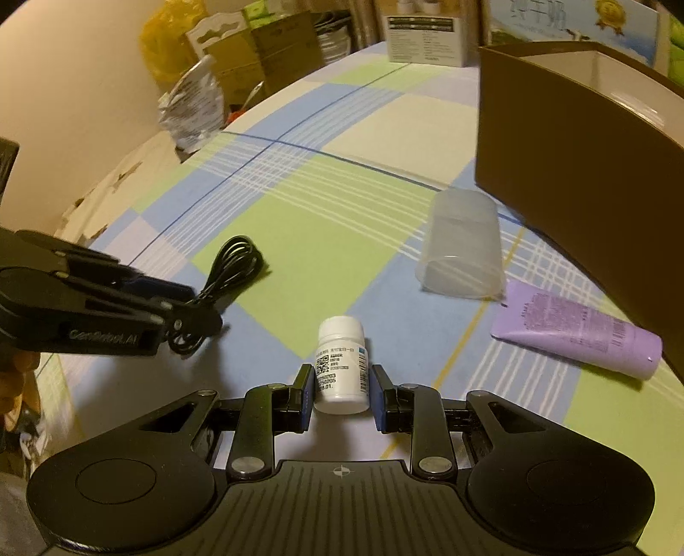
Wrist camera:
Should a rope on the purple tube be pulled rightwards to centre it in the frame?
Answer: no
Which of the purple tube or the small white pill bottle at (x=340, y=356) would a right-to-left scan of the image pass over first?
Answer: the purple tube
